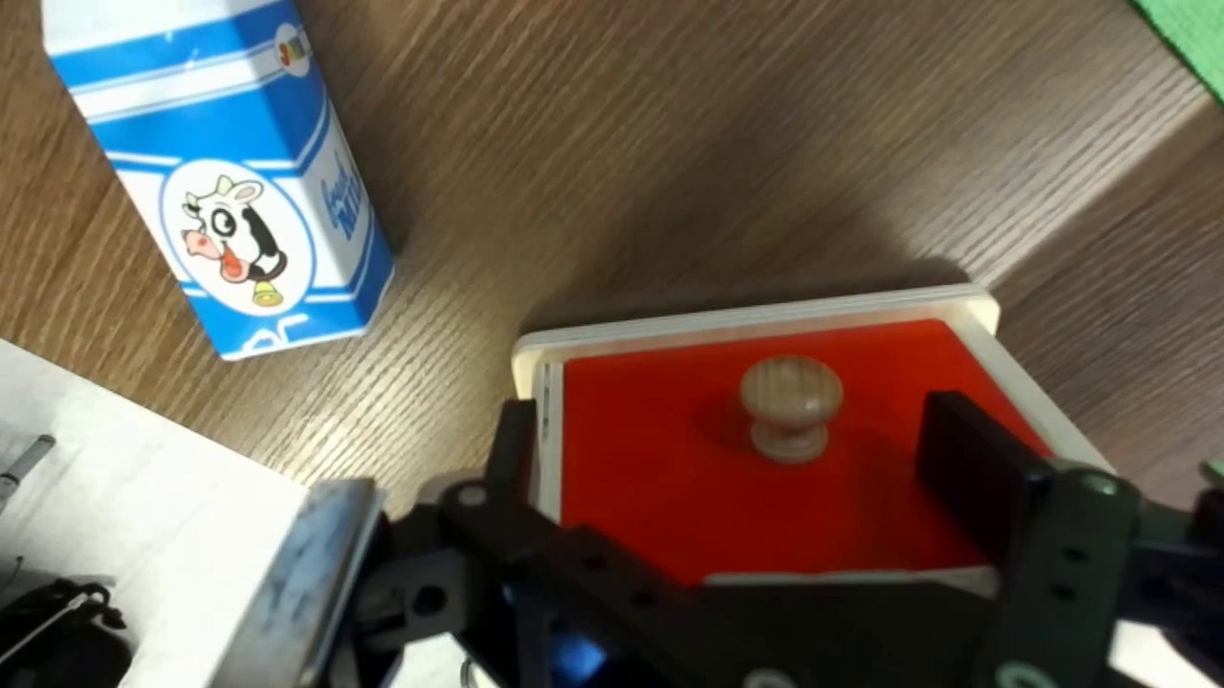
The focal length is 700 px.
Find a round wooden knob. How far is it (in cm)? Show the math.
Location: (791, 390)
Edges: (767, 457), (804, 358)
Size in the image = sqrt((804 - 767)^2 + (457 - 358)^2) = 106 px
Actual size ≈ 2.5 cm
Depth = focal length * actual size / size in the image = 700 * 2.5 / 106 = 16.5 cm
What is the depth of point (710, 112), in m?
0.190
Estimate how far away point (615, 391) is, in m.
0.198
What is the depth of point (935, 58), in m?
0.183
